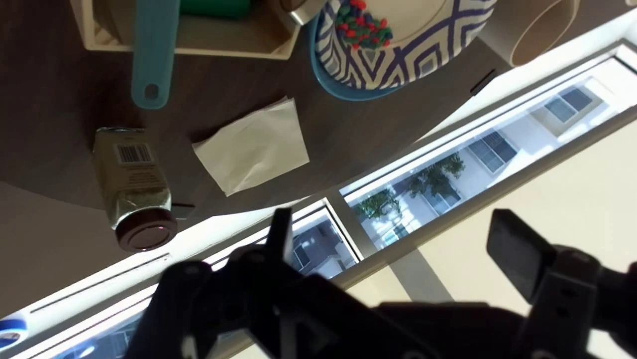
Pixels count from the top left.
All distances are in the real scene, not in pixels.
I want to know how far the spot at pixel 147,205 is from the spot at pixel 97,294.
Best guess: 730 mm.
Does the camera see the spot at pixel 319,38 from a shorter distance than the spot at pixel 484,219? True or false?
true
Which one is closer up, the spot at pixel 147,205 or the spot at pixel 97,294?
Looks like the spot at pixel 147,205.
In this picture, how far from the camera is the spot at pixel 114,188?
281 mm or so.
